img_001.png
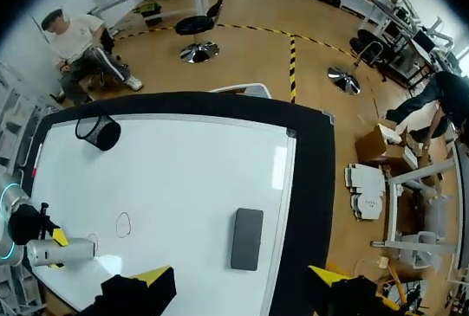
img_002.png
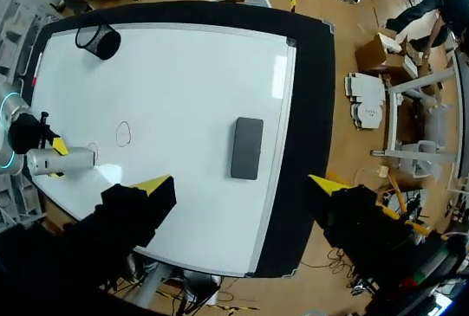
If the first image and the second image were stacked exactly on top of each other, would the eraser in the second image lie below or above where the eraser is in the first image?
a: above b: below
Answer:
a: above
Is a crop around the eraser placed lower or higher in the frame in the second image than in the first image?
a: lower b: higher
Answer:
b: higher
